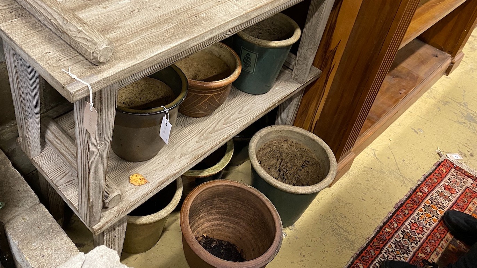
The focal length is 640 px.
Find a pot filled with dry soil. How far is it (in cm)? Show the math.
Location: (290, 168)
Edge pixels: (276, 125), (303, 211)
Span in the image = √((303 − 276)² + (211 − 125)²) = 90 px
True span ≈ 31.1 cm
Distance from the camera = focal length × true span ÷ span in the image = 640 × 31.1 ÷ 90 = 221.2 cm
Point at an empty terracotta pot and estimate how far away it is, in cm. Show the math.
Location: (208, 78)
Edge pixels: (190, 116), (224, 44)
Span in the image = √((224 − 190)² + (116 − 44)²) = 80 px
True span ≈ 25.0 cm
Distance from the camera = focal length × true span ÷ span in the image = 640 × 25.0 ÷ 80 = 200.0 cm
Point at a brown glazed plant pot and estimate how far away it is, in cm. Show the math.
Location: (232, 226)
Edge pixels: (189, 194), (268, 262)
Span in the image = √((268 − 189)² + (262 − 194)²) = 104 px
True span ≈ 32.6 cm
Distance from the camera = focal length × true span ÷ span in the image = 640 × 32.6 ÷ 104 = 200.6 cm
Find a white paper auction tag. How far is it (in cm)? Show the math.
Location: (165, 126)
Edge pixels: (165, 142), (166, 107)
Span in the image = √((166 − 165)² + (142 − 107)²) = 35 px
True span ≈ 9.3 cm
Distance from the camera = focal length × true span ÷ span in the image = 640 × 9.3 ÷ 35 = 170.1 cm
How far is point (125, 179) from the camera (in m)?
1.721
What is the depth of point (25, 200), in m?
1.748
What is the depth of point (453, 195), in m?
2.408
